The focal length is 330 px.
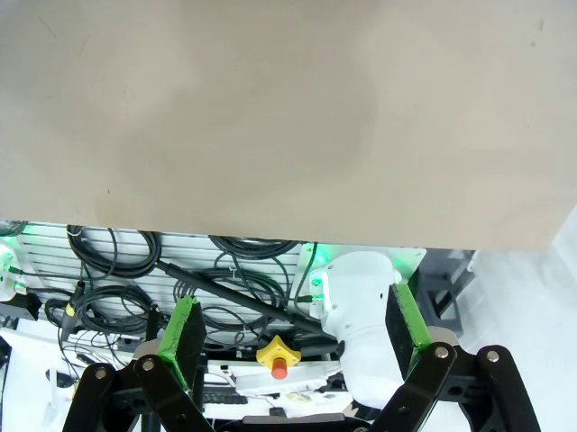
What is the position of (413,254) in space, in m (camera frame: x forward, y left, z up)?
(0.589, -0.237, -0.057)

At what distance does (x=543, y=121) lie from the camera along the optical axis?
253 millimetres

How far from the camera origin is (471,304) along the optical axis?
173.0 centimetres

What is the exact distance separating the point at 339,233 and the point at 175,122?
199 millimetres

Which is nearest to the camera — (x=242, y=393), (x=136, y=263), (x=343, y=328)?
(x=343, y=328)

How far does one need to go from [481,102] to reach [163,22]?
0.888 ft

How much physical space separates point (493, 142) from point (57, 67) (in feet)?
1.325

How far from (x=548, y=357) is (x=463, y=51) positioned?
153.7 centimetres

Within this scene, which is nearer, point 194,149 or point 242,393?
point 194,149

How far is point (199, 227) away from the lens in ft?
1.083

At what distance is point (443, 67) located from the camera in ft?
0.733

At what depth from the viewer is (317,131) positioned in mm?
263

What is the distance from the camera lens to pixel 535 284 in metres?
1.200

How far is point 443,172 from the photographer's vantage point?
0.971ft

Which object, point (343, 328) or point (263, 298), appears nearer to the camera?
point (343, 328)

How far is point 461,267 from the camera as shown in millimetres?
1846

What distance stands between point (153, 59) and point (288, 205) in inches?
7.12

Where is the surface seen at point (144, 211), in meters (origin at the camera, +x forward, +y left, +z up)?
(0.311, 0.147, 0.012)

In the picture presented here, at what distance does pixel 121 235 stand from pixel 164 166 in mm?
317

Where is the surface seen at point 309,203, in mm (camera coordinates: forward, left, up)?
(316, -20, 20)

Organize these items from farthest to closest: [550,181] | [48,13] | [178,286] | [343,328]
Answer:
[178,286] > [343,328] > [550,181] > [48,13]

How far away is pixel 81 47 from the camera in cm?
19.2

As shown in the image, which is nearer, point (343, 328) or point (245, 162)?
point (245, 162)
